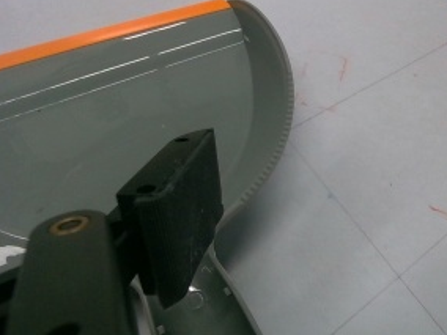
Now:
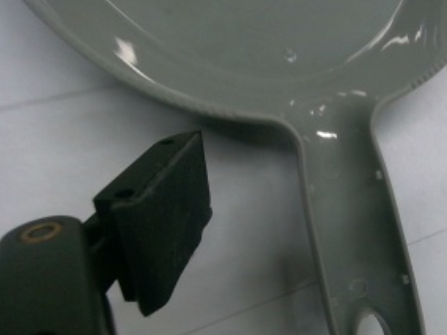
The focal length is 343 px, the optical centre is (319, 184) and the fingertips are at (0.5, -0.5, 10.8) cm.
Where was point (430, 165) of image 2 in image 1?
[320, 255]
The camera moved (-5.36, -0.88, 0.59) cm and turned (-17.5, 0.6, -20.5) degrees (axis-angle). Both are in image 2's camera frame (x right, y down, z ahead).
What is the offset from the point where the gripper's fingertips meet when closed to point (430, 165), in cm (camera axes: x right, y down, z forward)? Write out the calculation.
In image 1: (320, 255)
Lens distortion: small
With the camera's turn undone = (320, 255) rotated by (17.5, -0.6, 20.5) degrees = (310, 147)
Shift in x = 310 - 430 = -120 px
Pixels from centre = 310 - 319 = -9 px
Depth = (focal length * move right - pixels from centre * move ahead) / shift = (343 * (-5.36) - (-9) * 0.59) / (-120) = (-1838.48 - (-5.31)) / (-120) = -1833.17 / (-120) = 15.3 cm
Right of the camera = (x - centre x) * depth / focal length = (430 - 319) * 15.3 / 343 = 5.0 cm
Down from the camera = (y - centre y) * depth / focal length = (165 - 184) * 15.3 / 343 = -0.8 cm
From the fingertips = (right, down, depth) - fingertips = (5.0, -0.8, 15.3) - (0.5, -0.5, 10.8) = (4.5, -0.3, 4.5) cm
Is that point where the fingertips would close? no
